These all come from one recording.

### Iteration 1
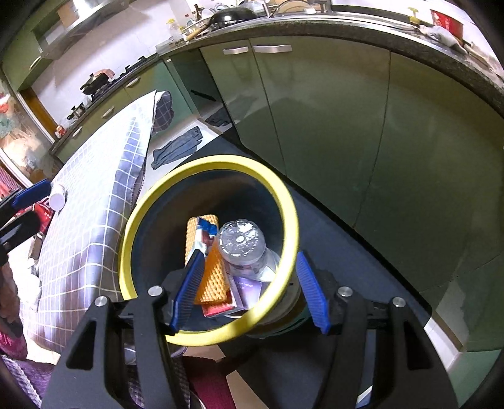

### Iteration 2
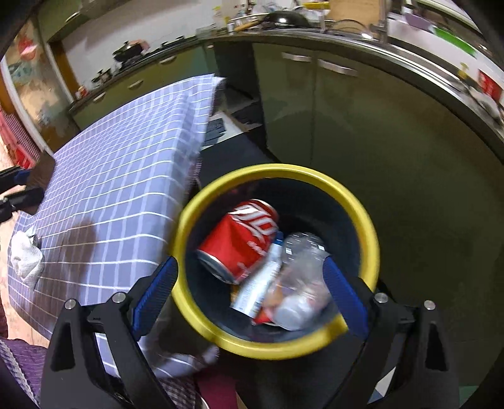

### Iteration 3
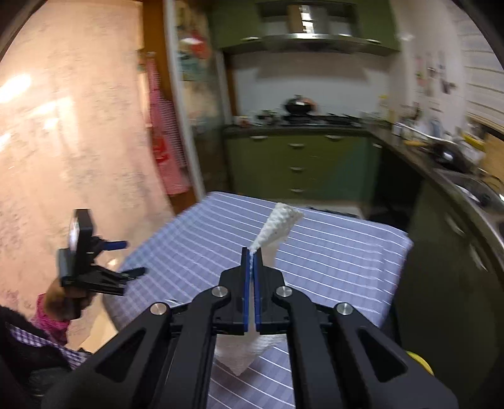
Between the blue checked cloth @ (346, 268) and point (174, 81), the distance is one thousand three hundred five millimetres.
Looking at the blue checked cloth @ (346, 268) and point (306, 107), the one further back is point (306, 107).
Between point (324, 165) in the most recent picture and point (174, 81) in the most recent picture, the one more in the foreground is point (174, 81) in the most recent picture.
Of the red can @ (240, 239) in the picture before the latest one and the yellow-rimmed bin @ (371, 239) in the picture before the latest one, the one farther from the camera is the red can.
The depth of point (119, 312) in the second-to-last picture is fifty-six millimetres.
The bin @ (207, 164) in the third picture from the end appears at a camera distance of two hundred sixty millimetres.
